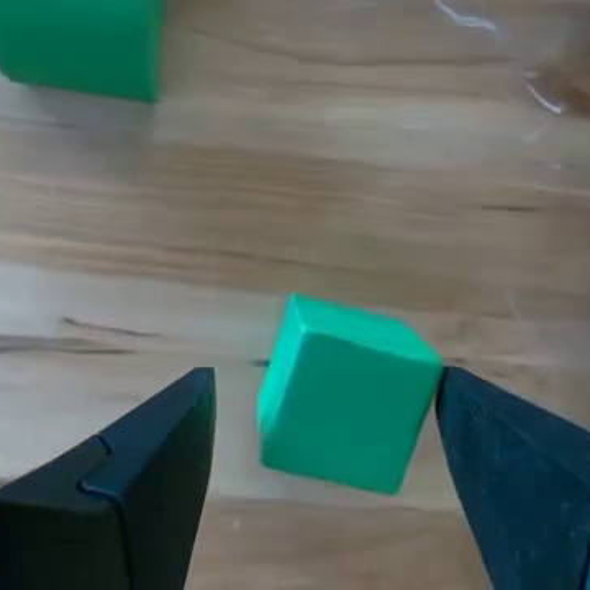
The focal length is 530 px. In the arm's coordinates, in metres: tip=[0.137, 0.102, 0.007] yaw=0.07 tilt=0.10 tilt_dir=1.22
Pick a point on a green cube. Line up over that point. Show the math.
Green cube: at (354, 366)
Where the gripper would land: (334, 386)
Error right in the picture ≈ 0.003 m
Error up in the picture ≈ 0.008 m
Picture right, in the arm's axes = (cos(yaw), sin(yaw)) = (cos(0.07), sin(0.07)) = (0.998, 0.070)
Picture up, in the arm's axes = (-sin(yaw), cos(yaw)) = (-0.070, 0.998)
Move = error right × picture right + error up × picture up = 0.003 × (0.998, 0.070) + 0.008 × (-0.070, 0.998) = (0.002, 0.008) m
Target = tip + move = (0.137, 0.102) + (0.002, 0.008) = (0.139, 0.110) m
Distance to move = √(0.002² + 0.008²) = 0.008 m
Lined up before the move (within 0.02 m)? 0.008 < 0.02, so yes
